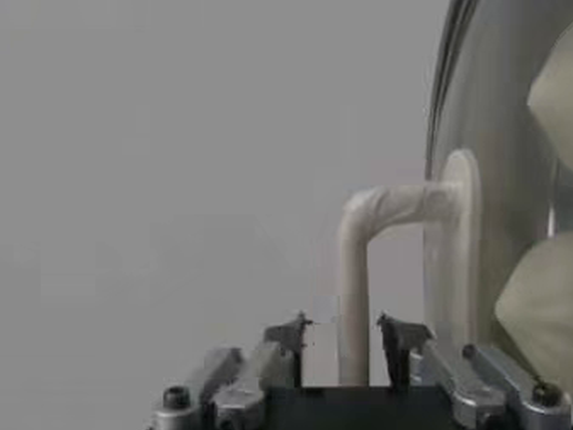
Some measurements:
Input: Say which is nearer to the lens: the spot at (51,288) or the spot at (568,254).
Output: The spot at (568,254).
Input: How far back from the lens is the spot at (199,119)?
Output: Roughly 0.495 m.
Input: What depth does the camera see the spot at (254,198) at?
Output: Roughly 0.493 m.
